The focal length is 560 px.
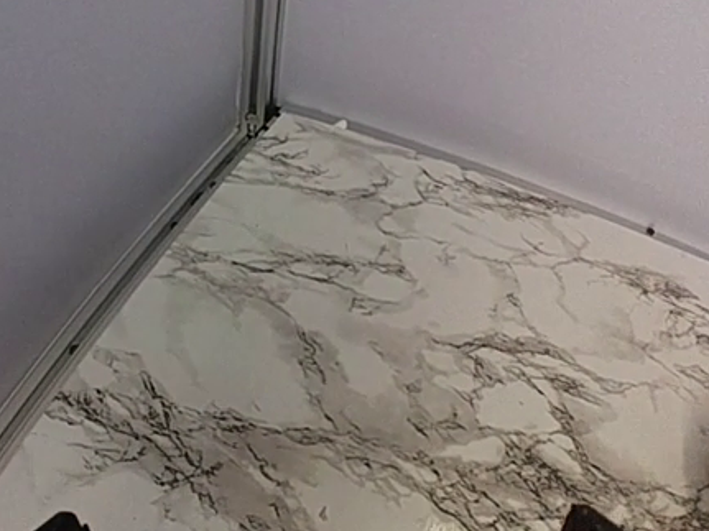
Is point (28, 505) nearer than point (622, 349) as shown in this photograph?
Yes

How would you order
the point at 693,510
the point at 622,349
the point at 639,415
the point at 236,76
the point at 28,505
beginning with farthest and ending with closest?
the point at 236,76 → the point at 622,349 → the point at 639,415 → the point at 693,510 → the point at 28,505

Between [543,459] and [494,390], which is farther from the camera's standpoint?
[494,390]

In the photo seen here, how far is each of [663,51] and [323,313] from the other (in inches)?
14.71

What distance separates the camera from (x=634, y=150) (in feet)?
1.607

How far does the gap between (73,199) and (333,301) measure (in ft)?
0.636

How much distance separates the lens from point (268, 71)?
1.775ft

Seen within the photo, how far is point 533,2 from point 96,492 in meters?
0.492

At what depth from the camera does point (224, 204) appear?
43.2 centimetres

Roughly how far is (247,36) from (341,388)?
1.180 ft

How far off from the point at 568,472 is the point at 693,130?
1.138 feet

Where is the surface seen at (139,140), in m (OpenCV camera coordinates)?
(-0.166, -0.097, 0.400)

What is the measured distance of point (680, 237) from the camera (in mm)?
529

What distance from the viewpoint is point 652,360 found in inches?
15.32

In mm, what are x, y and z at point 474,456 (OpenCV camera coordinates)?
(73, 114, 315)

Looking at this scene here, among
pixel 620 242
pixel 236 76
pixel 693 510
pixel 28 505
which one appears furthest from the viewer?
pixel 236 76

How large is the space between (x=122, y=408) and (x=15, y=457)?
0.235ft

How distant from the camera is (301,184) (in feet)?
1.518

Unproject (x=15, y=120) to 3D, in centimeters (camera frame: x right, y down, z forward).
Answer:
(-19.0, -8.2, 26.5)

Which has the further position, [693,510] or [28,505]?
[693,510]

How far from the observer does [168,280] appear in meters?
0.369

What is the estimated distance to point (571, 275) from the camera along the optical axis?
0.440 m

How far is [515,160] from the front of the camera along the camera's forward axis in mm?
541
